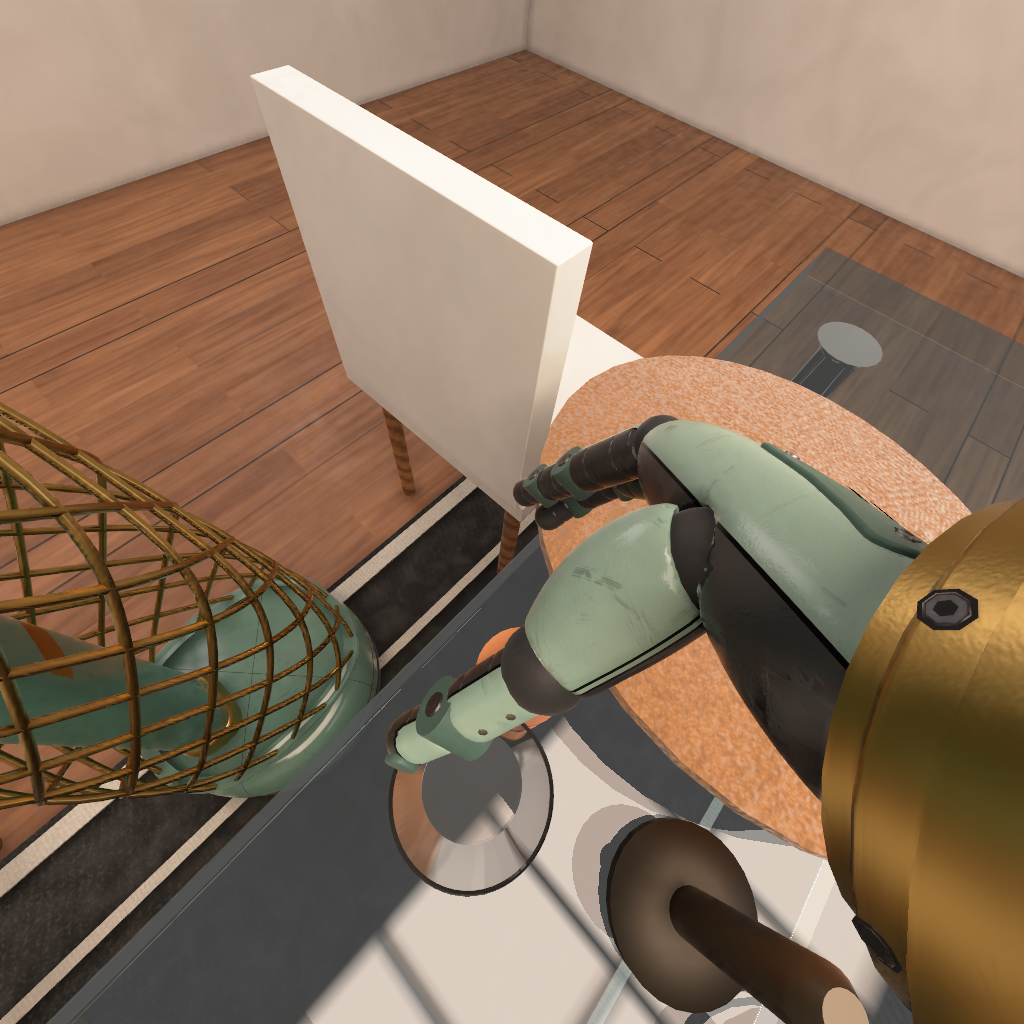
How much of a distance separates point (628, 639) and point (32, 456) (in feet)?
5.835

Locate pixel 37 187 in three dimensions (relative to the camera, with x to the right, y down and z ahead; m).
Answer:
(-1.757, -1.202, 1.699)

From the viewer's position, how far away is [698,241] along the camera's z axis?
6.550ft

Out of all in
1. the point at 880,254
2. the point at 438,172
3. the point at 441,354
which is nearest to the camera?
the point at 438,172

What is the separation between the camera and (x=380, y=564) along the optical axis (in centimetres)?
114.3

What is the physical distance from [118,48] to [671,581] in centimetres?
269.3

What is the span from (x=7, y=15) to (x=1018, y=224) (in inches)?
149.27

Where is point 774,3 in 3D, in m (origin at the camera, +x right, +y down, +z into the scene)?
(1.167, -2.260, 2.039)

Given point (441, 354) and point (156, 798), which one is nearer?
point (441, 354)

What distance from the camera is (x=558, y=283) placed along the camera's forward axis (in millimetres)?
400

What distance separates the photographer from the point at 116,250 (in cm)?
167.7

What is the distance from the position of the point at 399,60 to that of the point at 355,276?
2677 millimetres

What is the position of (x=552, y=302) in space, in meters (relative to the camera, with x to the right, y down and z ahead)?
(0.036, -0.188, 0.413)

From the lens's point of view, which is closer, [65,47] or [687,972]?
[687,972]

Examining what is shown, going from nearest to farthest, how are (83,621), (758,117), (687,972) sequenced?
(687,972) < (83,621) < (758,117)

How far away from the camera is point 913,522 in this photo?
41.0cm

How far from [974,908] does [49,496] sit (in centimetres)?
45.0

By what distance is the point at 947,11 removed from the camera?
1752 millimetres

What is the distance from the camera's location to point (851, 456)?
446mm

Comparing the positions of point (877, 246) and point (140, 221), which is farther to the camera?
point (877, 246)

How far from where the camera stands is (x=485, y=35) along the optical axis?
103.05 inches

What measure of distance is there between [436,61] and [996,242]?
289.6 cm

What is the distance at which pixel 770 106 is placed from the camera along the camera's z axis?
2.264 m
